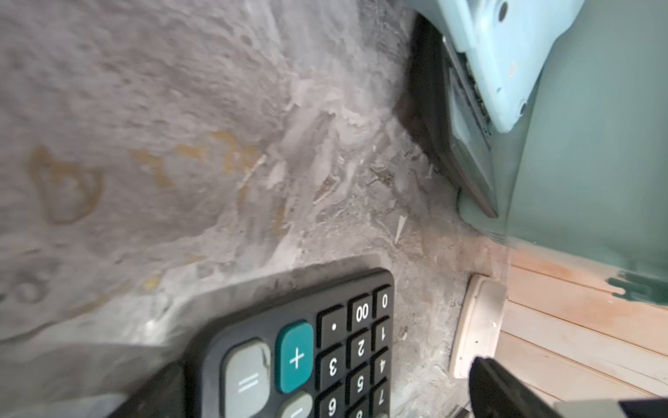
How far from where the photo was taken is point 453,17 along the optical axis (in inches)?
4.05

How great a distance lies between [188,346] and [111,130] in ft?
0.212

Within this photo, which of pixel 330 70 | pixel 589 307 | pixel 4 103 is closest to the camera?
pixel 4 103

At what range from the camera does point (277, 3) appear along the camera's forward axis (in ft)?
0.315

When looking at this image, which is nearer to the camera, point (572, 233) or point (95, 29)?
point (95, 29)

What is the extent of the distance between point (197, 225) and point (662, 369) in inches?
30.27

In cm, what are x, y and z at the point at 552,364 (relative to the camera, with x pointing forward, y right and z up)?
(59.1, 43.0, -28.5)

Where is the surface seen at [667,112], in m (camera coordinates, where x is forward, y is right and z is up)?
(0.179, 0.200, 0.055)

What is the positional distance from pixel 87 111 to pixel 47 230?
2.6 cm

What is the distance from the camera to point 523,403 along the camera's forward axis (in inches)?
2.96

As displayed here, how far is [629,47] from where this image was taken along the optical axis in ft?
0.646

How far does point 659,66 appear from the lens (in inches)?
7.29

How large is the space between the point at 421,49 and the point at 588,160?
0.461 ft

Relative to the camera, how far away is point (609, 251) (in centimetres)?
18.6

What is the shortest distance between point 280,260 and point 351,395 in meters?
0.081

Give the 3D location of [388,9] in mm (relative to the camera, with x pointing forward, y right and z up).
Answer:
(141, 26, 90)

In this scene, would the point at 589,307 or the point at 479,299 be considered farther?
the point at 589,307

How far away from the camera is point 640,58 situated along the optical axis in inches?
7.58

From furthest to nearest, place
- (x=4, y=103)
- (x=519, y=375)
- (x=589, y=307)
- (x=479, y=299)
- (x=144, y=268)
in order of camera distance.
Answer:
(x=519, y=375) → (x=589, y=307) → (x=479, y=299) → (x=144, y=268) → (x=4, y=103)

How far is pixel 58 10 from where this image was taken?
5.9 centimetres

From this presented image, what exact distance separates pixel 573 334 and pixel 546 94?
0.562m

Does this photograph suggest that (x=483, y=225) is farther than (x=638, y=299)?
Yes

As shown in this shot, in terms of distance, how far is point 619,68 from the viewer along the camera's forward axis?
198mm
